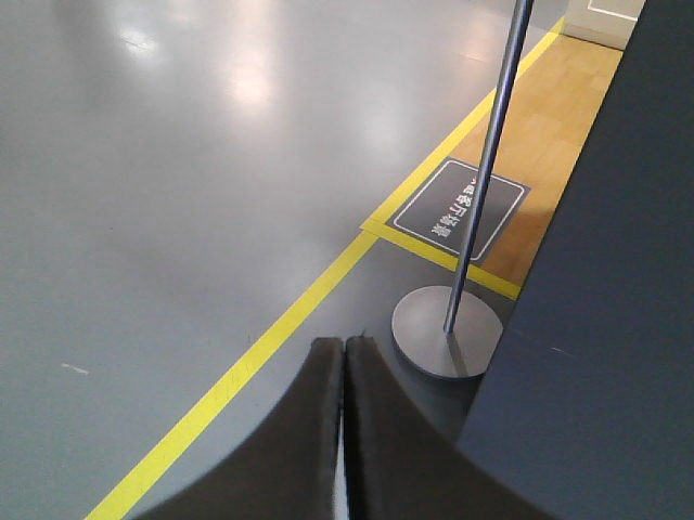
viewer distance to the dark grey fridge wall located at (607, 326) - 0.56m
the sign stand located at (448, 330) camera depth - 1.23m
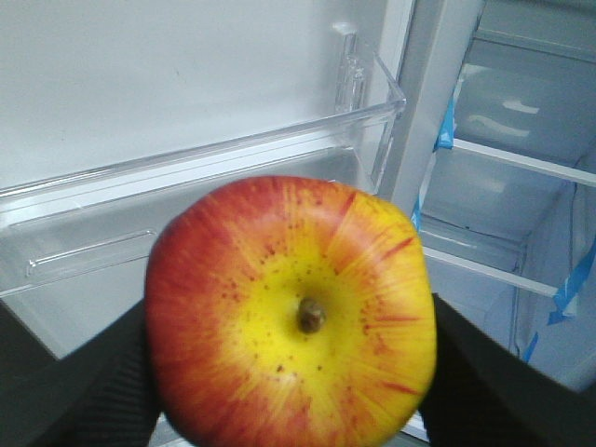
viewer distance to the apple located at (290, 312) - 0.09m
the shelf located at (508, 156) camera depth - 0.63m
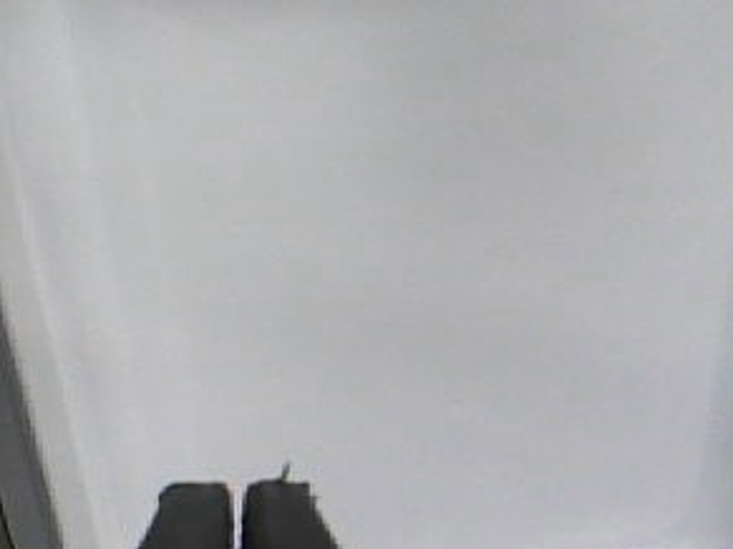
viewer distance to the door located at (444, 202) - 0.43m
the surface at (232, 341) camera depth - 0.44m
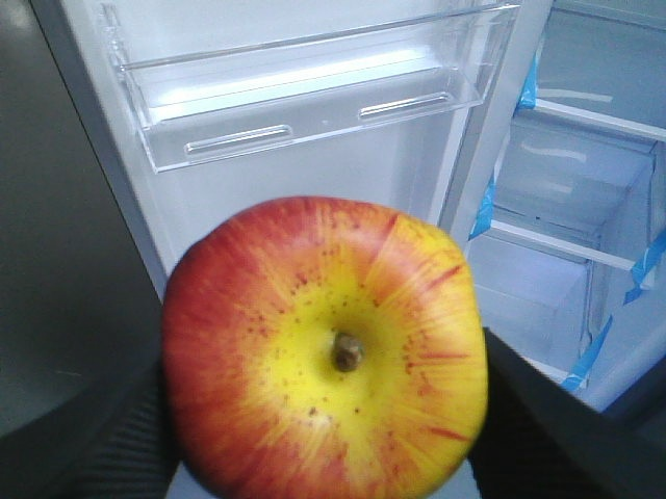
viewer distance to the surface at (304, 425) - 0.08m
the apple located at (322, 312) camera depth - 0.10m
